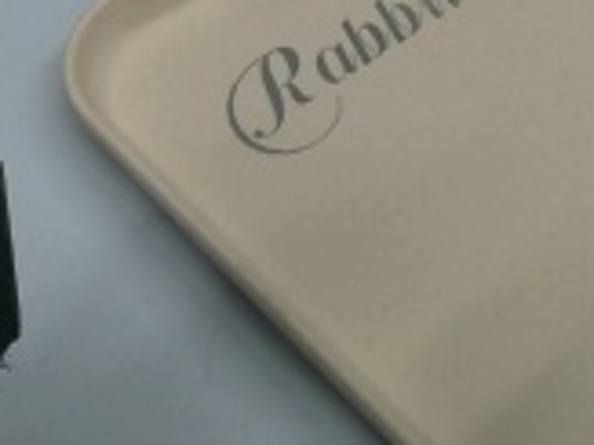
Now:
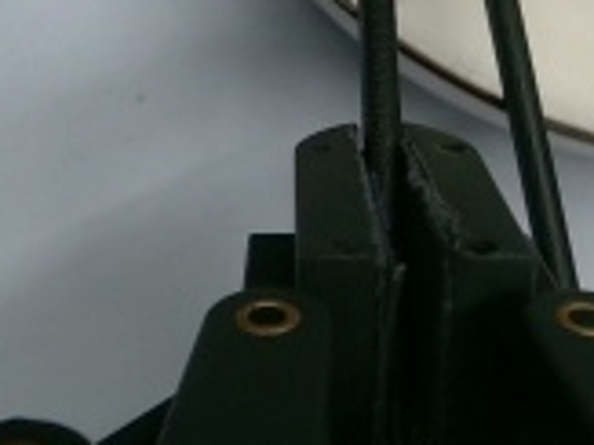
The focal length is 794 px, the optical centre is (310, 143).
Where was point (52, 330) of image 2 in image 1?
out of view
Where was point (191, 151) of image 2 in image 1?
out of view
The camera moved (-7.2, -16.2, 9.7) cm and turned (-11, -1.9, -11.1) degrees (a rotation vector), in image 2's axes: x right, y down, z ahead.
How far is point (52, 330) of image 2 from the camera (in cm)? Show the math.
Match in image 1: out of view, so can't triangulate
Depth by eye ~ 13.4 cm
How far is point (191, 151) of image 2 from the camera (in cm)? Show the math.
Match in image 1: out of view, so can't triangulate
Depth by eye ~ 15.1 cm
